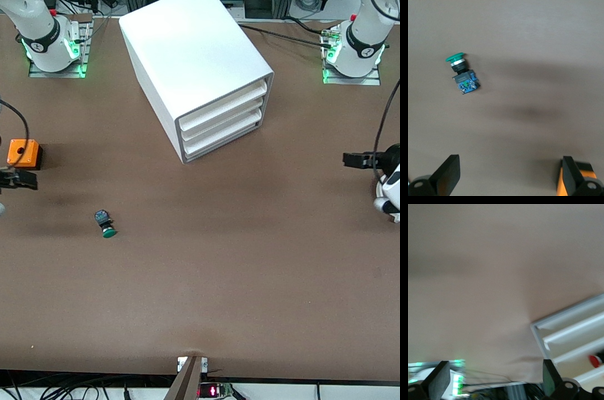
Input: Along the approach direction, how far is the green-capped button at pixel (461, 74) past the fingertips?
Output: Roughly 0.193 metres ahead of the tips.
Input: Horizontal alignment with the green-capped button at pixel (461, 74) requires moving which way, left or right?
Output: The answer is left.
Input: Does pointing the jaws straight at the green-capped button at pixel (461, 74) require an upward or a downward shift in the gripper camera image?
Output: Go up to aim at the green-capped button at pixel (461, 74).
